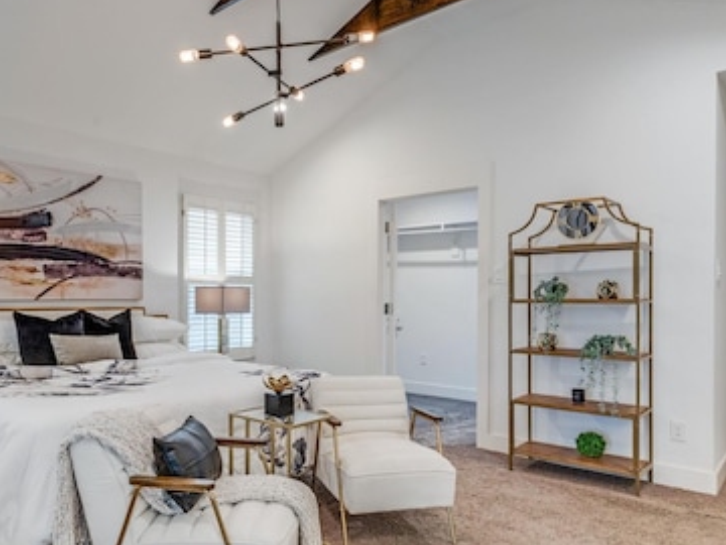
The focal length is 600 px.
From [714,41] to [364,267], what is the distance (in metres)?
3.15

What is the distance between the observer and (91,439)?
85.8 inches

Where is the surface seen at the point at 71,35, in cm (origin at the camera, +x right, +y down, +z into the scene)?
(-201, -162, 397)

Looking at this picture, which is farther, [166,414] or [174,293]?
[174,293]

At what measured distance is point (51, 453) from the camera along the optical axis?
2311 millimetres

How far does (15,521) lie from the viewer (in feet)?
7.50

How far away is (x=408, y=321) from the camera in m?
7.94

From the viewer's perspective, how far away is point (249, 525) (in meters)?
2.20

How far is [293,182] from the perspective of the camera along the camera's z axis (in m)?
6.51

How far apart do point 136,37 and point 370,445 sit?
10.7ft

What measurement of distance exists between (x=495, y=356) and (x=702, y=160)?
6.47 ft

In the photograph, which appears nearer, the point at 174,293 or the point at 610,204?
the point at 610,204

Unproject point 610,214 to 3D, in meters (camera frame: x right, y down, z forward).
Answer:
(1.73, -0.40, 4.57)

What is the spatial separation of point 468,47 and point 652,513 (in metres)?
3.78

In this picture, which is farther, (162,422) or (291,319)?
(291,319)

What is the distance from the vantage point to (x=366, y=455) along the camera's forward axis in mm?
3147

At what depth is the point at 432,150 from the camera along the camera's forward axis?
5.51 meters

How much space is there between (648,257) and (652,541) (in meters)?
1.98

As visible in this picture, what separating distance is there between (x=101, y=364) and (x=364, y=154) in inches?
128

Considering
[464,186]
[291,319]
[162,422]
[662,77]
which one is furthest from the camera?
[291,319]

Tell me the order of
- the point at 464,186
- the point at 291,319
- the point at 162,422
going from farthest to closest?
1. the point at 291,319
2. the point at 464,186
3. the point at 162,422

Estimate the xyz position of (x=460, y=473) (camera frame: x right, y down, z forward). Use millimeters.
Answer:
(684, 1458, 4389)

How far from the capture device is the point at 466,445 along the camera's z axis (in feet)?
17.1
